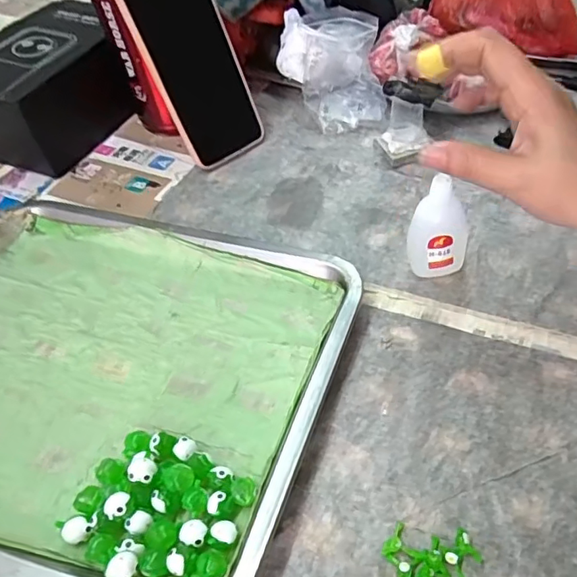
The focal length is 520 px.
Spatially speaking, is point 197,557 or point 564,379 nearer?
point 197,557

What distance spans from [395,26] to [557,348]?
1.201 ft

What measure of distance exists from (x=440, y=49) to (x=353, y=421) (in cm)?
21.6

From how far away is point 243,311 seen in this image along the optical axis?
1.318 feet

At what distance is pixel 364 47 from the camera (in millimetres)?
543

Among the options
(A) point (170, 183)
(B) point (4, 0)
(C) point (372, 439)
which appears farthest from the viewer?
(B) point (4, 0)

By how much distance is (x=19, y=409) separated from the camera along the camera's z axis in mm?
372

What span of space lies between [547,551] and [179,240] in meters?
0.34

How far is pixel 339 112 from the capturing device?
541 mm

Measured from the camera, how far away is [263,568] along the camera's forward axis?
276 millimetres

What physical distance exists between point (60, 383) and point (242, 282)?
143 millimetres

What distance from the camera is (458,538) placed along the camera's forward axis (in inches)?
10.35

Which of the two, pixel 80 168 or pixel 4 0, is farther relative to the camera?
pixel 4 0

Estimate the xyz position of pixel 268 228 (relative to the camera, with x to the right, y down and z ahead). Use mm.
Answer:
(-11, -47, 459)

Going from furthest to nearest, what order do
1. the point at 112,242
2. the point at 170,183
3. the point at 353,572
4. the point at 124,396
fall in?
the point at 170,183 → the point at 112,242 → the point at 124,396 → the point at 353,572

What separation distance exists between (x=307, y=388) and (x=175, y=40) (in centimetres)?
37.0

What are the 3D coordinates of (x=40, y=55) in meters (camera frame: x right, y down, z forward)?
(-0.210, -0.200, 0.538)

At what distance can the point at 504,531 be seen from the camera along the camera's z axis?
0.26m

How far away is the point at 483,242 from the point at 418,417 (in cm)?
17.2

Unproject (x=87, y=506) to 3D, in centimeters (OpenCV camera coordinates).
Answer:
(-10.9, 12.6, 30.7)

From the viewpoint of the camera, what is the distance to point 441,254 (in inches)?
15.05

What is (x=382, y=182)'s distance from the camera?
1.571 feet

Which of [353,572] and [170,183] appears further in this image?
[170,183]
